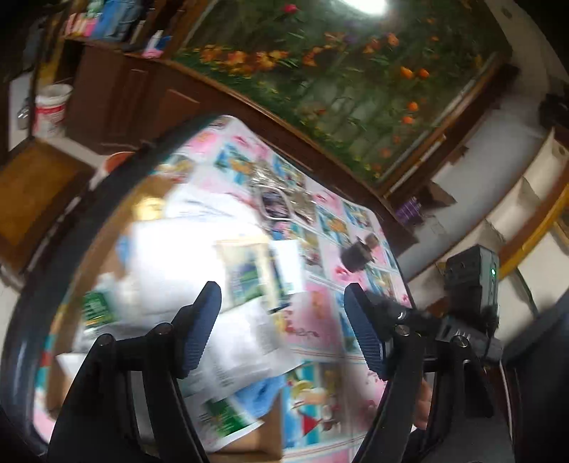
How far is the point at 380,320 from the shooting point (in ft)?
0.273

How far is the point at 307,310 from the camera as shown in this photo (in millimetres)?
329

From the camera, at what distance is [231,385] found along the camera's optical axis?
0.135 m

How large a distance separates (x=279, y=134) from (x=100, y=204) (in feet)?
3.985

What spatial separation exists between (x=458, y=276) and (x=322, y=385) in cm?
22.1

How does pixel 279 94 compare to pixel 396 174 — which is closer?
pixel 279 94

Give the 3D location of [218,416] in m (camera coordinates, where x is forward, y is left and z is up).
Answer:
(0.125, 0.051, -0.147)

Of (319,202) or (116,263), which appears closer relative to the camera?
(116,263)

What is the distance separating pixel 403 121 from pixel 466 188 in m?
0.878

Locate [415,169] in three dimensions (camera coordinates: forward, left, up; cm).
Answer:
(155.6, -113.4, 53.8)

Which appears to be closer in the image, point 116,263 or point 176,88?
point 116,263

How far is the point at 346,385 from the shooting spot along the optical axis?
265mm

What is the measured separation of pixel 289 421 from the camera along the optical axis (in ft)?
0.602

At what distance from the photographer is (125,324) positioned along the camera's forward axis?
4.84 inches

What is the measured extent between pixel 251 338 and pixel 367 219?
28.34 inches

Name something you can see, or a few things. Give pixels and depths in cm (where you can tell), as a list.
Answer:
- green light (493, 273)
- cardboard box (249, 450)
- white bucket (52, 110)
- flower mural (338, 71): 104.6 cm
- blue cloth (256, 395): 15.8 cm

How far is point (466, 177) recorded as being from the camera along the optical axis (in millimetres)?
1429

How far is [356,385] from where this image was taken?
0.273 meters
